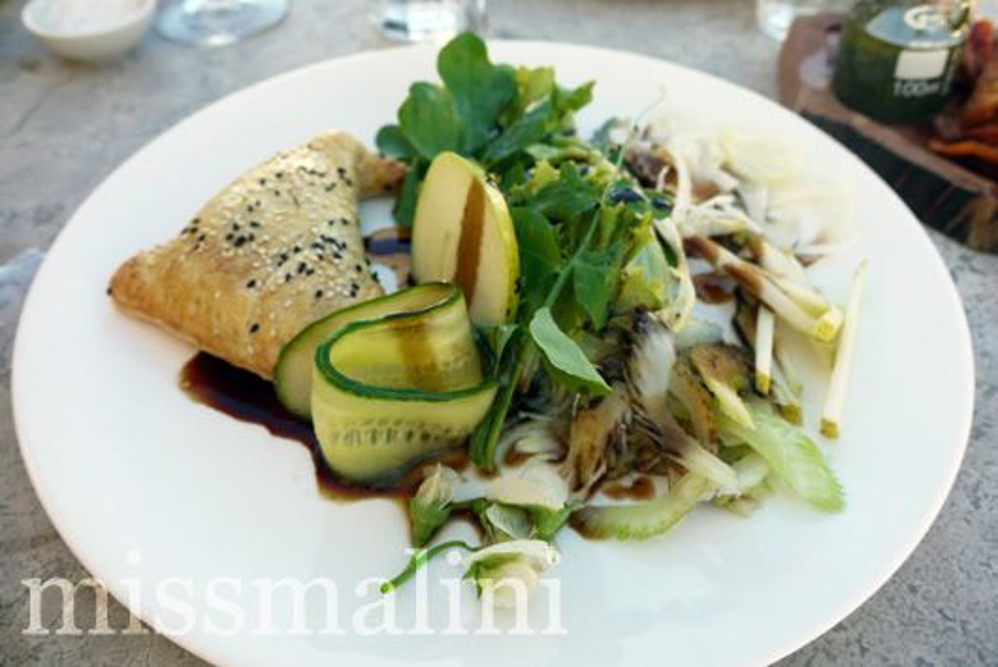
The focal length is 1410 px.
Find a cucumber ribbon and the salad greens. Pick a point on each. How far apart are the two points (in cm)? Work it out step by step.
Cucumber ribbon: at (398, 383), depth ≈ 37.2 cm
Salad greens: at (618, 317), depth ≈ 38.2 cm
Offset in the image plane ≈ 6.1 cm
Depth offset = 38.2 − 37.2 = 1.0 cm
Straight-line distance = √(offset in the image plane² + depth offset²) = √(6.1² + 1.0²) = 6.2 cm
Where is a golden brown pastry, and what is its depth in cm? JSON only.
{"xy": [264, 253], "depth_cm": 41.1}
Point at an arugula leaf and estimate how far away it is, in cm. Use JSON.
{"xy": [475, 89], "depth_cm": 45.1}
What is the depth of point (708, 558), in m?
0.346
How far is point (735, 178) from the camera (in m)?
0.451
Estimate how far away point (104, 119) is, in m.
0.540
